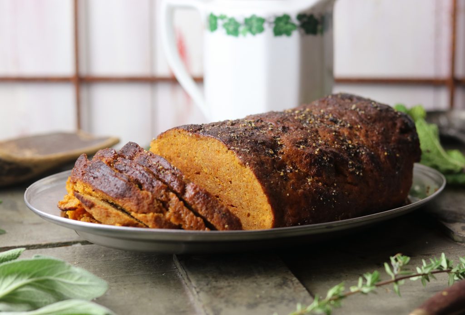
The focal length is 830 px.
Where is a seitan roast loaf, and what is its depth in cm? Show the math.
Pixel: (301, 161)
Endpoints: (152, 152), (418, 157)
Apparent size = sqrt((418 - 152)**2 + (157 - 152)**2) = 266 px
Actual size ~ 21.0 cm
Depth = focal length * actual size / apparent size = 830 * 21.0 / 266 = 65.5 cm
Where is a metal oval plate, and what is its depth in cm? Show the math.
Pixel: (216, 241)
Endpoints: (31, 209), (441, 190)
Apparent size = sqrt((441 - 31)**2 + (209 - 190)**2) = 410 px
Actual size ~ 28.8 cm
Depth = focal length * actual size / apparent size = 830 * 28.8 / 410 = 58.3 cm
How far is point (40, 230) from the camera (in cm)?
71.8
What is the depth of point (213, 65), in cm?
89.2
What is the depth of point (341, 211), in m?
0.65
